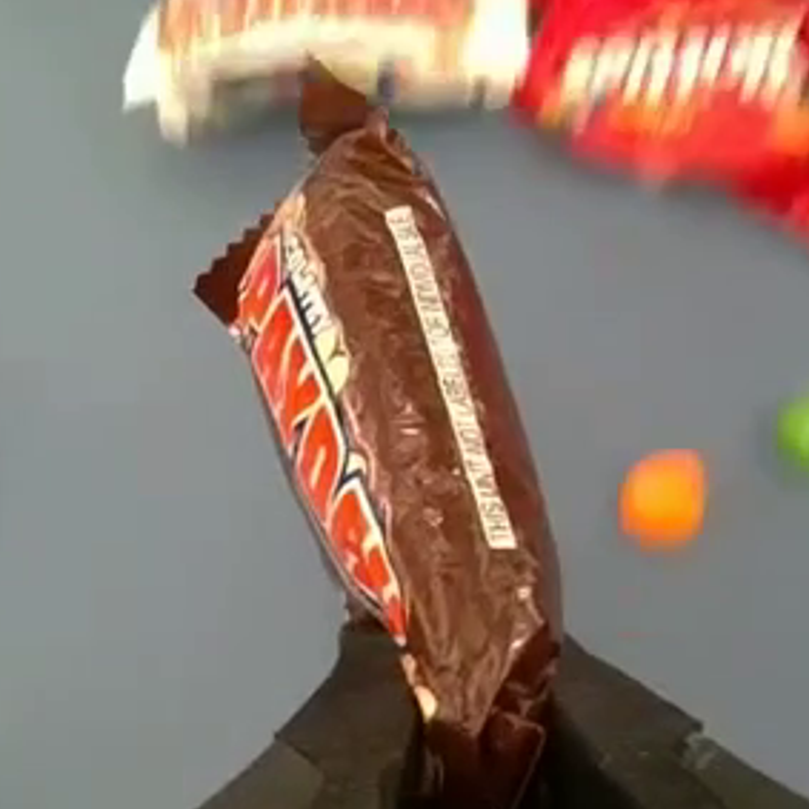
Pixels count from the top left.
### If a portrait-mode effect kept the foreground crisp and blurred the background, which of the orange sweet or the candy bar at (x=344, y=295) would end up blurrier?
The orange sweet

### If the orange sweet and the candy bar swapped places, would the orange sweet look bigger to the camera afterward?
Yes

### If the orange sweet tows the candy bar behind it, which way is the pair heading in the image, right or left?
Right

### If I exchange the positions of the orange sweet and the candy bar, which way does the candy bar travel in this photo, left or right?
Right

